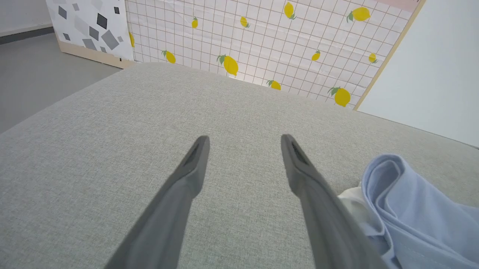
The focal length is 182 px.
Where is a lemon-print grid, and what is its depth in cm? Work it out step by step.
Pixel: (262, 41)
Edges: (133, 54), (387, 54)
Size in the image = 387 − 133 = 254 px
Real size ≈ 128.3 cm
Distance from the camera = focal length × real size / size in the image = 182 × 128.3 / 254 = 91.9 cm
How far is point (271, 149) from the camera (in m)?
0.263
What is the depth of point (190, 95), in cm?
34.1
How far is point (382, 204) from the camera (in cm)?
16.6
